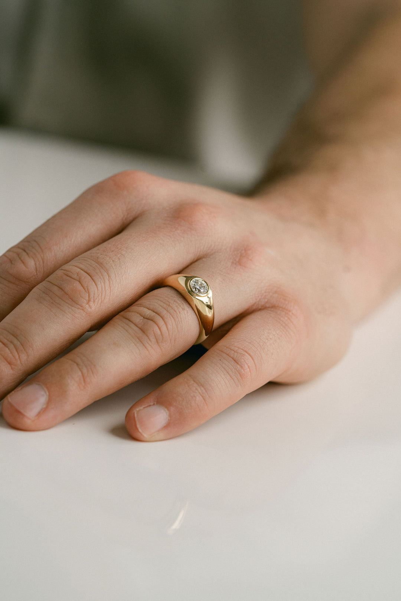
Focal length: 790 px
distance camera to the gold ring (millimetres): 245
